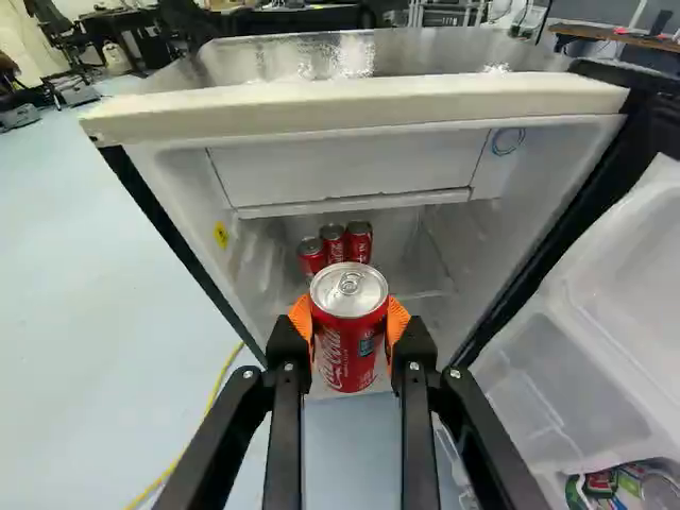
Is distance camera to the fridge @ (x=352, y=106) smaller than 10 in?
yep
Is the surface at (x=141, y=220) located more distant from the camera compared to the upright red can @ (x=350, y=341)?
yep
Which one is more distant from the lens: the surface at (x=386, y=40) or the surface at (x=104, y=20)?
the surface at (x=104, y=20)
